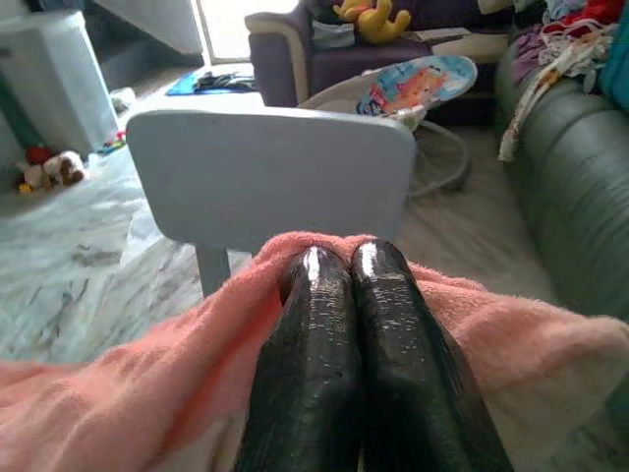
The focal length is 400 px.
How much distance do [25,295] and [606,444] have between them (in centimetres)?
152.5

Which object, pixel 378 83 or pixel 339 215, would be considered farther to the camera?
pixel 378 83

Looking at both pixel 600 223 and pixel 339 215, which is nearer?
pixel 339 215

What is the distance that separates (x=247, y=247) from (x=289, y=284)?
45.0cm

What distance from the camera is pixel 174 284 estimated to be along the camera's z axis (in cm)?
115.8

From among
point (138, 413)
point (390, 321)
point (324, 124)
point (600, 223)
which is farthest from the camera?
point (600, 223)

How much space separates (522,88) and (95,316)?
4.369 ft

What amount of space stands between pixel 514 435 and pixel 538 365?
0.057ft

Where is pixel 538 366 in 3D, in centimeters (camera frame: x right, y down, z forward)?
(4.5, 2.7, 8.0)

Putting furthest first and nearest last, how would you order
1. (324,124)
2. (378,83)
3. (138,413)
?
(378,83)
(324,124)
(138,413)

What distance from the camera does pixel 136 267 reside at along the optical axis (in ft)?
4.03

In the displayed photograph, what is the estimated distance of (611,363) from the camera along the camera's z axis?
0.08m

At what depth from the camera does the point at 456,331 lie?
0.09m

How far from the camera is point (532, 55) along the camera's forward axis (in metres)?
1.08

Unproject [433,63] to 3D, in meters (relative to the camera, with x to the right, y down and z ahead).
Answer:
(0.418, -0.595, 1.382)

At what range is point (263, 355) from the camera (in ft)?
0.20

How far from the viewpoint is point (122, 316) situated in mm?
1091

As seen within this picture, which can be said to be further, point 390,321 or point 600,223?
point 600,223

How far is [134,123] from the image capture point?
1.616 feet

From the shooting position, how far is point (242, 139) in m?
0.45

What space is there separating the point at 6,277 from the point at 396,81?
146.9 centimetres

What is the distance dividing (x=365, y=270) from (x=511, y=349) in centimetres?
3.5

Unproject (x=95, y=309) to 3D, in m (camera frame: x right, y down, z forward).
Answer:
(-0.621, 0.216, 1.119)
